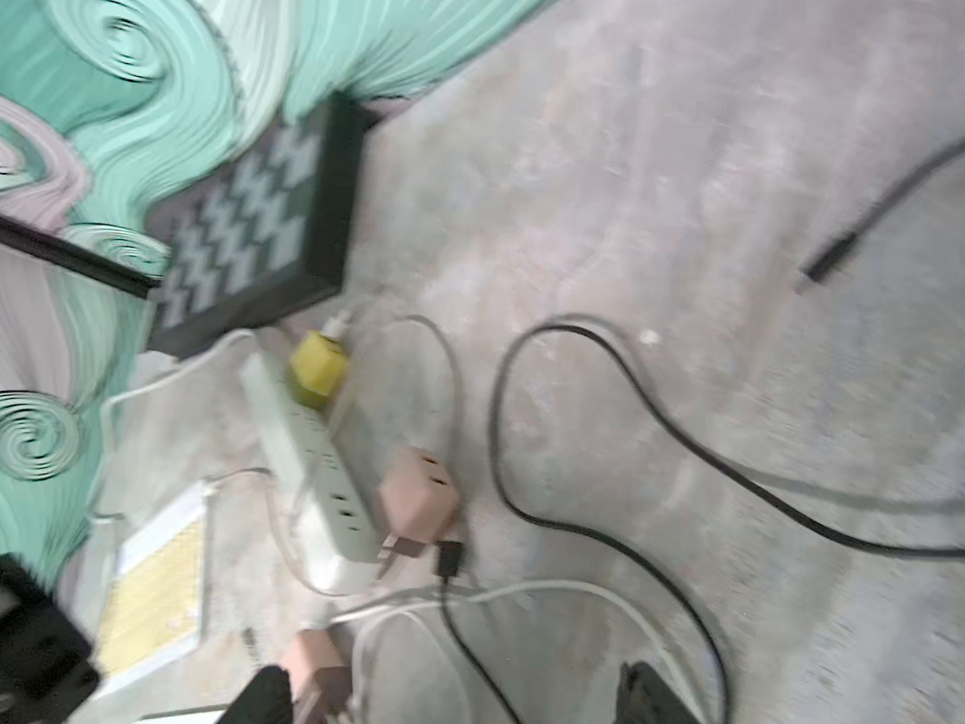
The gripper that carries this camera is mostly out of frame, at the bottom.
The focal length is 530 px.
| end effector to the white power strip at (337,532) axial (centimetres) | 18.6 |
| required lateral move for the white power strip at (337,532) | left |
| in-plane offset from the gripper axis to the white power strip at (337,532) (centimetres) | left by 6.5, down by 12.4 |
